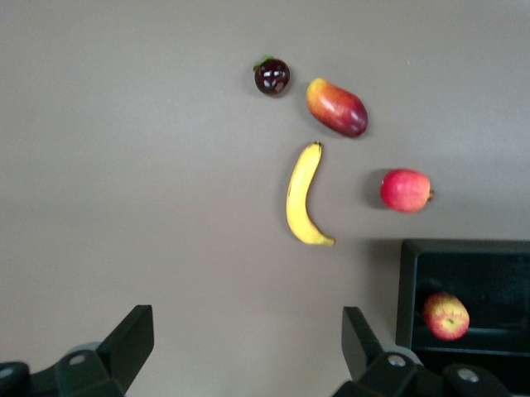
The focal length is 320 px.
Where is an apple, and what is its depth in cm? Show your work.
Pixel: (445, 316)
Edges: (428, 327), (463, 304)
Span in the image = √((463 - 428)² + (327 - 304)²) = 42 px
Real span ≈ 7.1 cm
Distance from the camera = focal length · real span / span in the image = 320 · 7.1 / 42 = 54.1 cm
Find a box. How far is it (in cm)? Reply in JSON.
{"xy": [486, 273], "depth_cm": 58.7}
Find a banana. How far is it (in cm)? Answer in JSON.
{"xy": [302, 227], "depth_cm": 58.2}
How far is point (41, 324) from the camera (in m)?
0.712
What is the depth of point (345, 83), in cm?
56.7
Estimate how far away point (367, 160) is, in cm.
58.3
